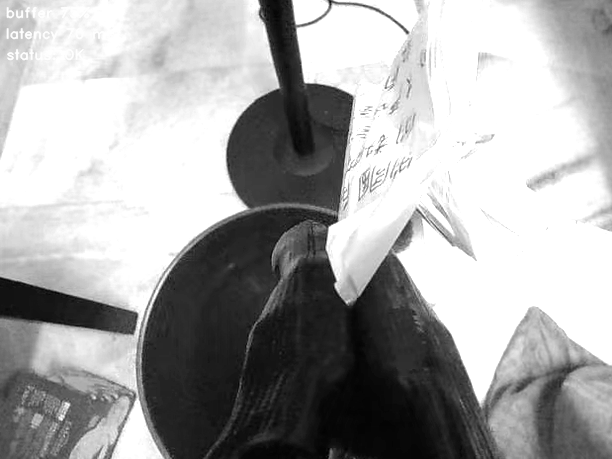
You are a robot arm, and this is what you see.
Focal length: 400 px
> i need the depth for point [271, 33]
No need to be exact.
~18 inches
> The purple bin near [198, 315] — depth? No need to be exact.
~17 inches
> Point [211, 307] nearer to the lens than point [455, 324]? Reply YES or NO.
YES
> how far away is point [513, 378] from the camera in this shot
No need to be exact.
~23 inches
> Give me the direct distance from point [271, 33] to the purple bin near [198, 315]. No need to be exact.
~13 inches
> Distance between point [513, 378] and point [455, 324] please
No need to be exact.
~4 inches
